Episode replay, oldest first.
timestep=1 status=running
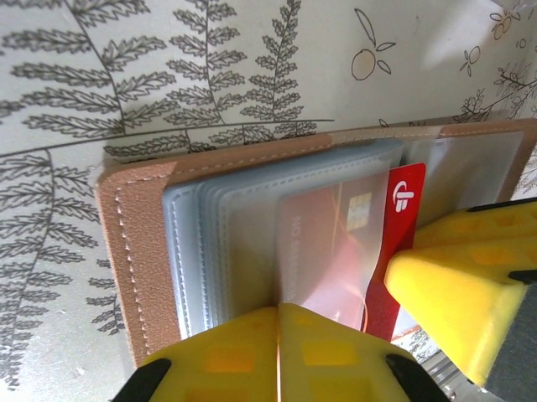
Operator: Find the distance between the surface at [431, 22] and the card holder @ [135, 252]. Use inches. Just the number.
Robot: 3.9
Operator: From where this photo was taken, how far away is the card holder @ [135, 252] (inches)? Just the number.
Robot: 2.7
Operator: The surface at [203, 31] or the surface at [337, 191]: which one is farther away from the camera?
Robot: surface at [337, 191]
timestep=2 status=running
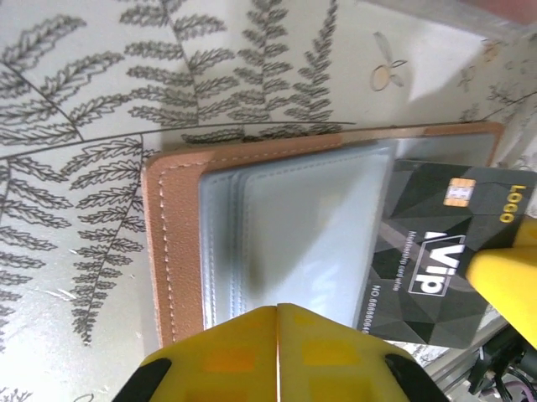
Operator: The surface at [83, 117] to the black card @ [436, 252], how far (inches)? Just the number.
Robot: 5.0
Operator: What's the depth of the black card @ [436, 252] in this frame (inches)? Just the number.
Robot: 5.1
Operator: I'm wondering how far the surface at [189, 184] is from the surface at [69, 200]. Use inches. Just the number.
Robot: 1.0
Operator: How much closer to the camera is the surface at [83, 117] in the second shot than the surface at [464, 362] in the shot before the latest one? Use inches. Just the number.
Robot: 1.2
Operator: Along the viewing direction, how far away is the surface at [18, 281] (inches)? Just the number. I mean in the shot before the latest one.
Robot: 2.5
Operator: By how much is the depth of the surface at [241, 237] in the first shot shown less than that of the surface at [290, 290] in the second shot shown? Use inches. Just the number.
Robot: 1.3
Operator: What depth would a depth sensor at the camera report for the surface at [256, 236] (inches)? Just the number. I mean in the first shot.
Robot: 3.1
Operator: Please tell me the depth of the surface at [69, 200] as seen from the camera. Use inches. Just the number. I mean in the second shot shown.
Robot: 2.7
